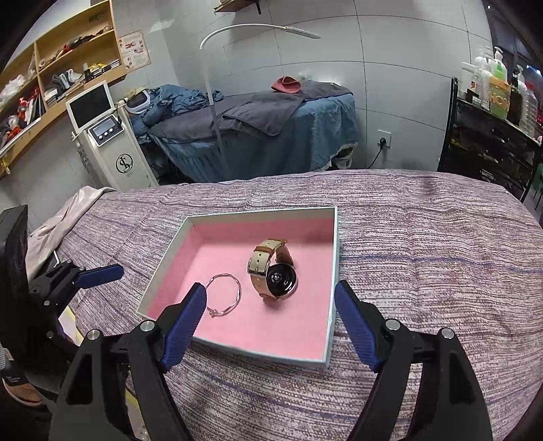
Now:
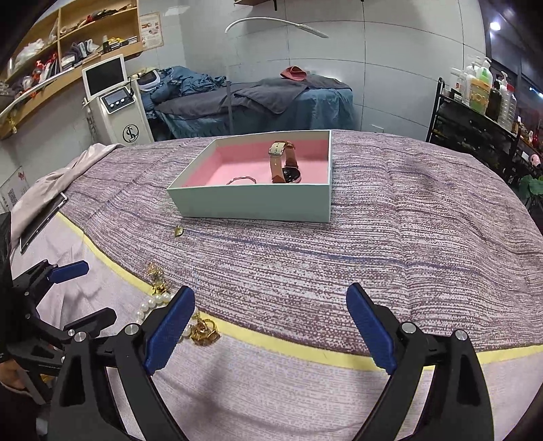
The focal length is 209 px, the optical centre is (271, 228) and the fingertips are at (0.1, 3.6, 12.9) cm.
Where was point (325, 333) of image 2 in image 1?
out of view
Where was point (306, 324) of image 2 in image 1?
out of view
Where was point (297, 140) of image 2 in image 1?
[292, 220]
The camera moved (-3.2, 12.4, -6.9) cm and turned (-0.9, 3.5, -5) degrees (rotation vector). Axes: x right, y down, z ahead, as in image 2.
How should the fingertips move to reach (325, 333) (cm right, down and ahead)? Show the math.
Match in image 1: out of view, so can't triangulate
Estimated depth ~ 13.3 cm
Right of the camera ~ 3.9 cm
Down from the camera ~ 7.6 cm
From the fingertips = (right, down, depth) - fingertips = (3.9, 7.6, 13.3) - (0.1, 3.6, 12.9) = (3.8, 4.0, 0.4) cm
Would the fingertips close on that exact spot? no
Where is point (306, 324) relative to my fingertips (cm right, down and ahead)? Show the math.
Match in image 1: out of view, so can't triangulate
Estimated depth ~ 14.1 cm
Right of the camera ~ 2.6 cm
Down from the camera ~ 7.1 cm
From the fingertips = (right, down, depth) - fingertips = (2.6, 7.1, 14.1) - (0.1, 3.6, 12.9) = (2.5, 3.5, 1.2) cm
Would the fingertips close on that exact spot? no
